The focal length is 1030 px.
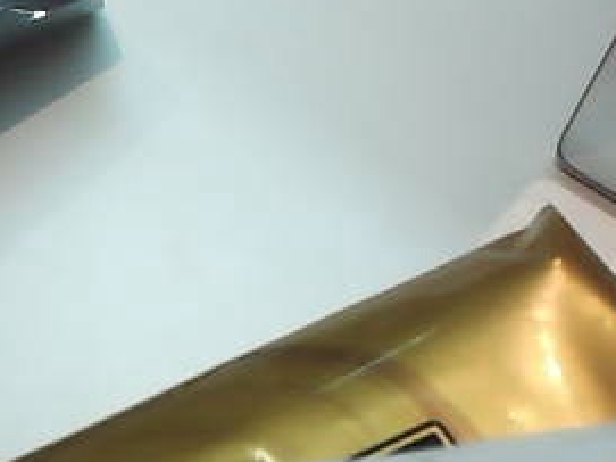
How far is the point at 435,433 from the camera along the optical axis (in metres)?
0.140

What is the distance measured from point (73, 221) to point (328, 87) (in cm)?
7.8

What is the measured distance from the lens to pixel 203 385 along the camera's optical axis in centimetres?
15.0

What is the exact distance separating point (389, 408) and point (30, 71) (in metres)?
0.160

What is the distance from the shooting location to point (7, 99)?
25.6cm

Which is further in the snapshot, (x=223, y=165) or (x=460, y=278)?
(x=223, y=165)

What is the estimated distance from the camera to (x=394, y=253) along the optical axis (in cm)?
24.0

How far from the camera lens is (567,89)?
0.922ft

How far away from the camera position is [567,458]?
125 millimetres

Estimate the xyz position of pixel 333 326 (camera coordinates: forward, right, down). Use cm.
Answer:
(16.1, 0.4, 1.5)

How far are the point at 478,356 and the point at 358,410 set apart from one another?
21 mm

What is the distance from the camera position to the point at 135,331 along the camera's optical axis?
0.218 meters

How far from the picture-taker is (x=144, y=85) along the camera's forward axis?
10.43 inches

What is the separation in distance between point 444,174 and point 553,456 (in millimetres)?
139

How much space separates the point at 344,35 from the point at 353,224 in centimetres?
6.6

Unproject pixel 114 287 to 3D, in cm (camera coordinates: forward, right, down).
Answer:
(22.4, -4.2, 1.2)

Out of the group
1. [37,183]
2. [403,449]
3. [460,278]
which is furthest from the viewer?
[37,183]

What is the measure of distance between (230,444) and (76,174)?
0.123m

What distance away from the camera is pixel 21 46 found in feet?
0.877

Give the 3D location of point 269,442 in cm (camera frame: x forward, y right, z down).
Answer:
(13.7, -0.5, 2.8)

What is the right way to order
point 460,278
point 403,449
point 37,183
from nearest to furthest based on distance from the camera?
1. point 403,449
2. point 460,278
3. point 37,183

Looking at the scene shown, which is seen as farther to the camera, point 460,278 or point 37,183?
point 37,183
